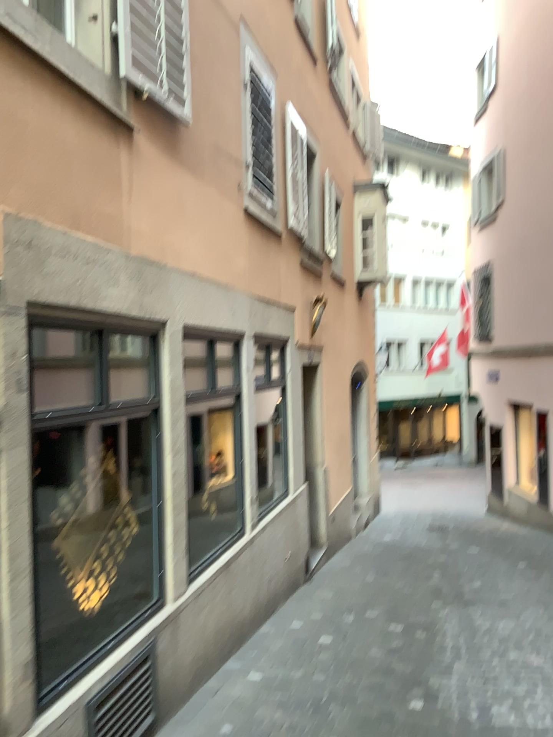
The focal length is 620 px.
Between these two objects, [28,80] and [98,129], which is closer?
[28,80]

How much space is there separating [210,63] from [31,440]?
3.17 m

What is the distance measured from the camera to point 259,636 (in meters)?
4.78

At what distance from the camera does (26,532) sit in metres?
2.37

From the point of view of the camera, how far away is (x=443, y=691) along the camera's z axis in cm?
396

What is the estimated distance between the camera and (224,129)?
15.5 feet

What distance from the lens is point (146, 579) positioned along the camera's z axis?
140 inches

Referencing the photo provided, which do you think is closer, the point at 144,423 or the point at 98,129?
the point at 98,129

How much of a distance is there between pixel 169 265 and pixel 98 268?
33.2 inches

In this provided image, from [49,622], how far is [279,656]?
89.5 inches

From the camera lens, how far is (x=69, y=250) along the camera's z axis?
107 inches

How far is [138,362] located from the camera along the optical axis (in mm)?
3617

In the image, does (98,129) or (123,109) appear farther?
(123,109)

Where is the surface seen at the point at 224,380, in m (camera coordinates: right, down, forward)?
(-0.40, 0.10, 4.67)

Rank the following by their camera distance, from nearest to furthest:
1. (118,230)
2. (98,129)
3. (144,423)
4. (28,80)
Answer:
(28,80) < (98,129) < (118,230) < (144,423)

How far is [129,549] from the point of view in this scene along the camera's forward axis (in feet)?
11.1

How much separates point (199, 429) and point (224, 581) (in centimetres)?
113

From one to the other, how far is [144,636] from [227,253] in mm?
2690

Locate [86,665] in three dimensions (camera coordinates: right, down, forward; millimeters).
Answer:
(-870, 1359, 2801)

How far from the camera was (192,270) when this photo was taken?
407 centimetres

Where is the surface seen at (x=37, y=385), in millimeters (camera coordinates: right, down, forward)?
(-1060, 86, 2717)

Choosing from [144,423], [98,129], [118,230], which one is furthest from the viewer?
[144,423]

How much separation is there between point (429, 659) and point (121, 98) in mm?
4142
